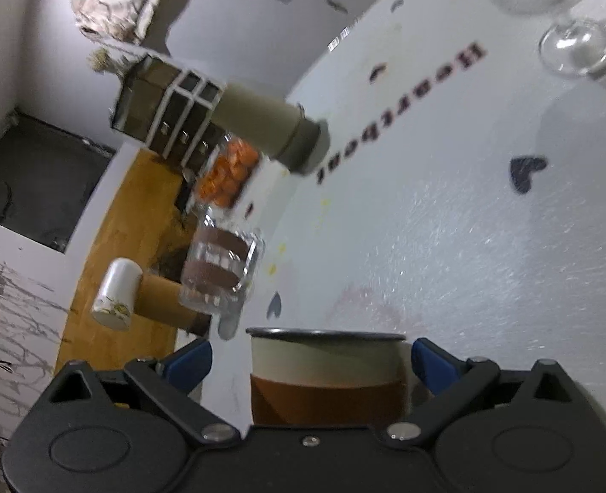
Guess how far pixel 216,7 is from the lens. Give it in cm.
87.6 centimetres

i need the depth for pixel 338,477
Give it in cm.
4.2 centimetres

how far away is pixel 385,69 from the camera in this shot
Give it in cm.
29.6 centimetres

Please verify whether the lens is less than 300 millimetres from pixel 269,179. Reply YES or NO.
NO

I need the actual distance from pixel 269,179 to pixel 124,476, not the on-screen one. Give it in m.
0.452 metres

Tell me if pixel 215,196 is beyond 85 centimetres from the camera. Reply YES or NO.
NO

